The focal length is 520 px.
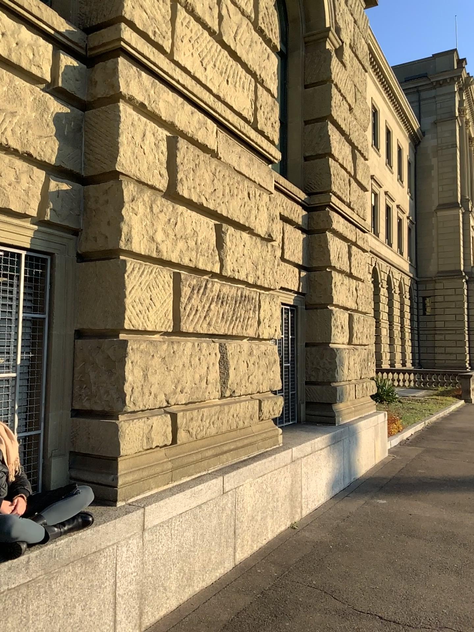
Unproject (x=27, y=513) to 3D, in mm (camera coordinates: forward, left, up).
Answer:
(2557, 1018, -997)

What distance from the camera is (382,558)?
165 inches

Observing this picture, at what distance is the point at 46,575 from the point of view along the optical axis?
2.49m

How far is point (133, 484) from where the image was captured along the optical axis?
10.8 ft

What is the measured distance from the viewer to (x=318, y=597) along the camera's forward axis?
355 cm

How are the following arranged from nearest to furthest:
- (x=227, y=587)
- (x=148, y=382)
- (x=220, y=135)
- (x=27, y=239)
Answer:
(x=27, y=239)
(x=148, y=382)
(x=227, y=587)
(x=220, y=135)

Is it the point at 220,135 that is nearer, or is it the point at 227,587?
the point at 227,587

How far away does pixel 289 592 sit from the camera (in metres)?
3.61

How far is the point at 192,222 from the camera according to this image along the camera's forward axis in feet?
13.2

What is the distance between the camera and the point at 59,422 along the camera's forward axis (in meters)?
3.32

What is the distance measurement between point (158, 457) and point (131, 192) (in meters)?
1.75

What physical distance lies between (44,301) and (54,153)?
93 cm

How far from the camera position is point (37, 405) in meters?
3.22

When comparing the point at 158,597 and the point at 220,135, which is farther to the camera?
the point at 220,135

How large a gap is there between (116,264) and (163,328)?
1.77 feet

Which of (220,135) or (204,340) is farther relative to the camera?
(220,135)

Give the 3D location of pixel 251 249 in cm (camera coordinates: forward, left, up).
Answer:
(498, -15, 57)

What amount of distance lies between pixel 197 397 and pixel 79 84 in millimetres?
2339

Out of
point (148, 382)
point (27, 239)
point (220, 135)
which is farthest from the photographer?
point (220, 135)

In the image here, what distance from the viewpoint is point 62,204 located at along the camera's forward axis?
3.29m

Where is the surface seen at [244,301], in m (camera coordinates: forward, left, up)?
(4.72, -0.08, 0.07)

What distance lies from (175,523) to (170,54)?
3290mm

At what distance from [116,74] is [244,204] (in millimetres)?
1784
